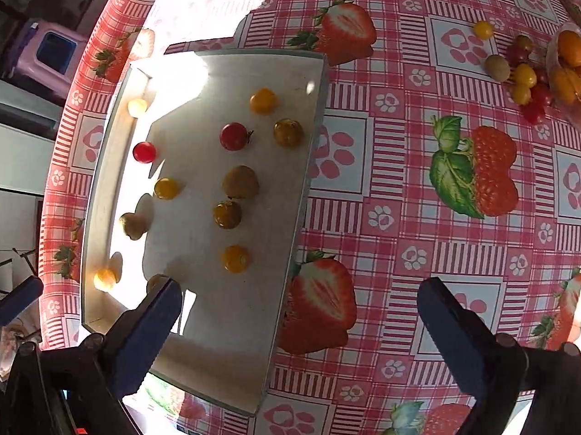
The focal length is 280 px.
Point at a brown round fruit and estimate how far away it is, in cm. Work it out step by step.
Position in the image: (240, 184)
Opposite edges: (222, 182), (258, 182)
Span in the image = 258 - 222 = 36 px
Actual span ≈ 2.7 cm
Depth = focal length · actual span / span in the image = 280 · 2.7 / 36 = 21.0 cm
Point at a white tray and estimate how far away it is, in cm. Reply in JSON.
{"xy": [217, 353], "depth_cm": 21.3}
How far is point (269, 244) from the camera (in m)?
0.21
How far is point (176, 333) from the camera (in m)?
0.22
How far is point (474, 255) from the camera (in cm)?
18.7
